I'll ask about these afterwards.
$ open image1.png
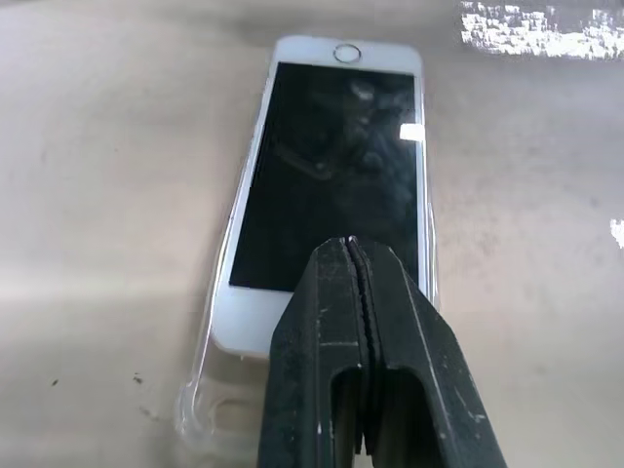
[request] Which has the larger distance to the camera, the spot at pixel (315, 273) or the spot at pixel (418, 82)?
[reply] the spot at pixel (418, 82)
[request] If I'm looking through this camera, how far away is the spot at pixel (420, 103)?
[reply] 5.5 inches
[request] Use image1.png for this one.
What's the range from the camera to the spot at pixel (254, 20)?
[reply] 6.9 inches
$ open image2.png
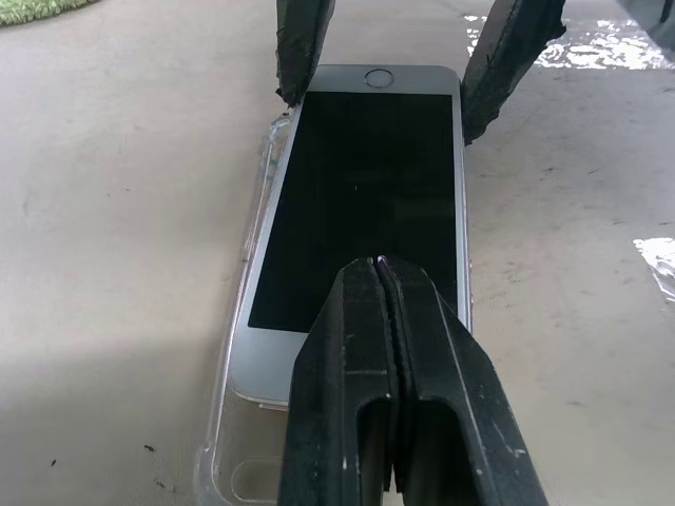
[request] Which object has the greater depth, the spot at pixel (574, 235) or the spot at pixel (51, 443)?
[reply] the spot at pixel (574, 235)
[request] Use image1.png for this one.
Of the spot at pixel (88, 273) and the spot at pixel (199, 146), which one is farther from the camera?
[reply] the spot at pixel (199, 146)
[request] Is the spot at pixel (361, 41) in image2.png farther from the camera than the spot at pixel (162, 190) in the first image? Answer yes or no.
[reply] yes
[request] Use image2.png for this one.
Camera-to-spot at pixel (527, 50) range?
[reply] 4.6 inches
